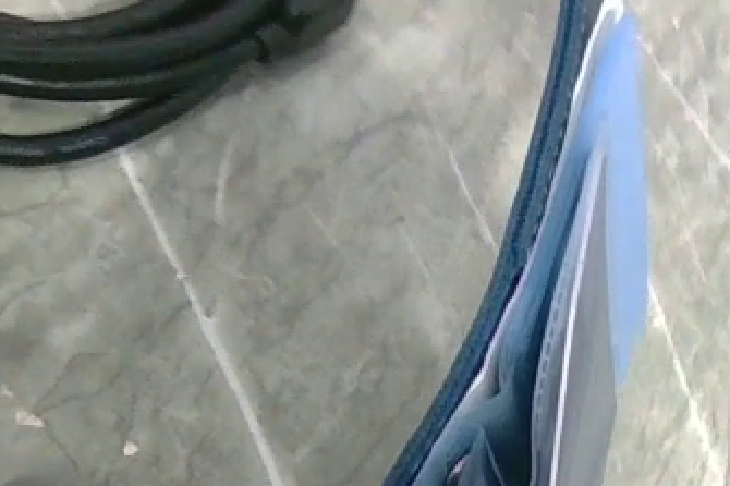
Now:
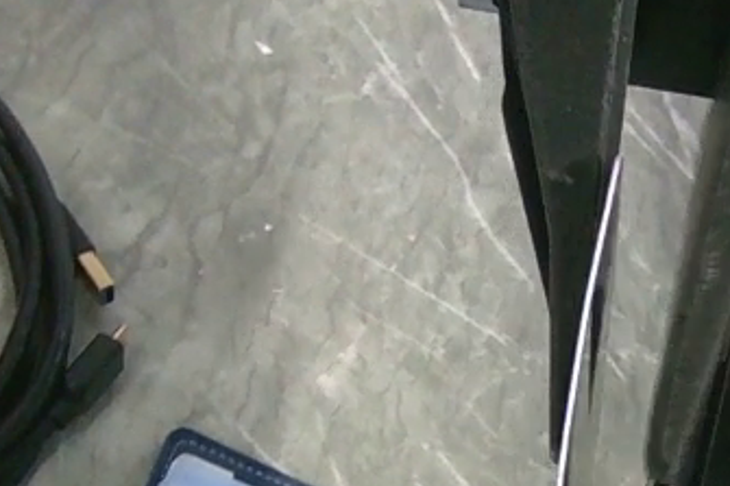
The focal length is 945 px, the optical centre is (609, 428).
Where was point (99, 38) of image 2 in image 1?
out of view
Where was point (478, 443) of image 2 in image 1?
[685, 278]
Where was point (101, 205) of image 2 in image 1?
out of view
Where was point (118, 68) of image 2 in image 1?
out of view
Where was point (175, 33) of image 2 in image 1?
out of view
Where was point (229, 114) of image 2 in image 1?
out of view
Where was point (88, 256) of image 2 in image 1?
out of view
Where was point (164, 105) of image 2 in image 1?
out of view
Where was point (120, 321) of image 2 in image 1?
out of view
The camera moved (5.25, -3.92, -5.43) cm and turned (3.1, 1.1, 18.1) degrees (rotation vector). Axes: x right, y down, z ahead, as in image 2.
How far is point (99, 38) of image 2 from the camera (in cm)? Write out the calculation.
In image 1: out of view, so can't triangulate
Estimated depth ≈ 31.0 cm
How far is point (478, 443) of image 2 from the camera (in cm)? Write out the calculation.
In image 1: (685, 278)
Lens distortion: small
Without the rotation = (685, 278) rotated by (-3.1, -1.1, -18.1) degrees = (625, 316)
Parallax in x = 625 - 478 = 147 px
Pixels from centre = 625 - 609 = 16 px
Depth = (focal length * move right - pixels from centre * move ahead) / parallax = (945 * 5.25 - 16 * (-5.43)) / 147 = (4961.25 - (-86.88)) / 147 = 5048.13 / 147 = 34.3 cm
